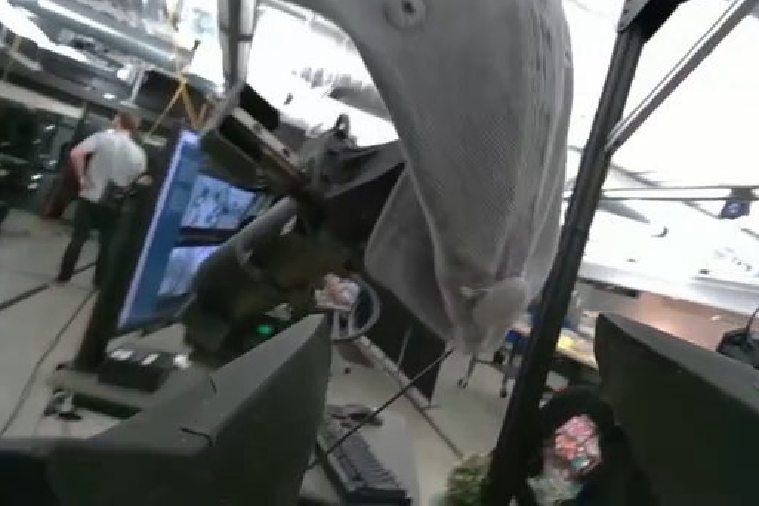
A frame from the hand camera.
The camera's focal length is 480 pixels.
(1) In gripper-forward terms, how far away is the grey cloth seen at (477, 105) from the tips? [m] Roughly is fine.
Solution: 0.02 meters
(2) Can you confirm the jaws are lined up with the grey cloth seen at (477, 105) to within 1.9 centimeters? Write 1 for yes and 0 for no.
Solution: 0
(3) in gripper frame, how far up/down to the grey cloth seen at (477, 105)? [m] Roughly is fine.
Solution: up by 0.05 meters
